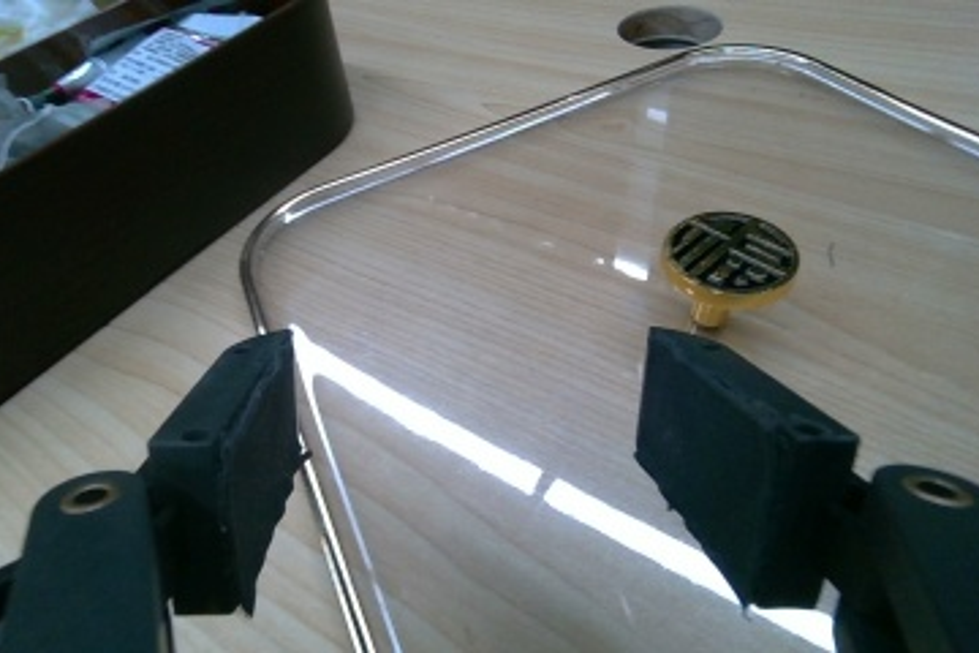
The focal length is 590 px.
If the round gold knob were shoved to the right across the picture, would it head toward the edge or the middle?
the edge
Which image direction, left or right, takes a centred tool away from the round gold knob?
left
